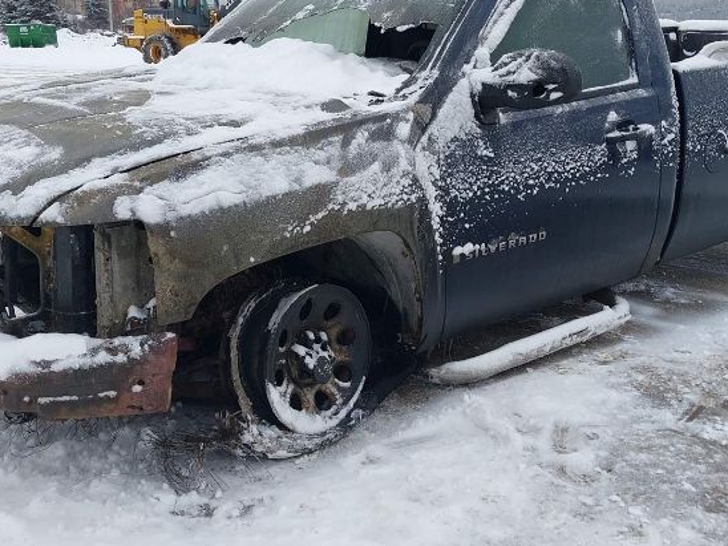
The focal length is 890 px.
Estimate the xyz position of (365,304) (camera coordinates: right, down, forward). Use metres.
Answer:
(0.01, 0.12, 3.47)

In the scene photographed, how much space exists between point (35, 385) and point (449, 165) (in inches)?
61.5

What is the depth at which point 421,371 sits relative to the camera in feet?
11.8

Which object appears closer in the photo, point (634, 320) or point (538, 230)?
point (538, 230)

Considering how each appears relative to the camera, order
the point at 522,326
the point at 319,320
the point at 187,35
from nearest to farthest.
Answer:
1. the point at 319,320
2. the point at 522,326
3. the point at 187,35

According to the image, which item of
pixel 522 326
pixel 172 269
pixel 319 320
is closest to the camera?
pixel 172 269

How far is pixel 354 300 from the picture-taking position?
3212mm

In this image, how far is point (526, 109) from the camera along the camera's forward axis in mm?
3424

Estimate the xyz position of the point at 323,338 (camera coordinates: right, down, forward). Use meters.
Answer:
(-0.14, 0.23, 3.15)

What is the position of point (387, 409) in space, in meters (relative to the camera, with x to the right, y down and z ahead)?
(0.09, 0.54, 3.54)

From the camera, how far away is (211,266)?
2.68 meters

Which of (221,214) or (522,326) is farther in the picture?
(522,326)

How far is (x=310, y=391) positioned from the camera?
10.4 ft

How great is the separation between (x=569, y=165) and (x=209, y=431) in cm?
172

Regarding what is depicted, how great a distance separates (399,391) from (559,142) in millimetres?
1200

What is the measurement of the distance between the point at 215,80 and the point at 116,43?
146 feet

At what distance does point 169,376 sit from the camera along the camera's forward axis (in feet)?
9.04

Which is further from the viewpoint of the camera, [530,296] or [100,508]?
[530,296]

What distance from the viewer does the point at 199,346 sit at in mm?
3164

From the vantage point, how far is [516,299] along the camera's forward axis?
140 inches

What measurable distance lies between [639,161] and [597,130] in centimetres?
28

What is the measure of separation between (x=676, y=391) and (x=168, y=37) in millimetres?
22652

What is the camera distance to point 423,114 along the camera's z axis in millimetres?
3165
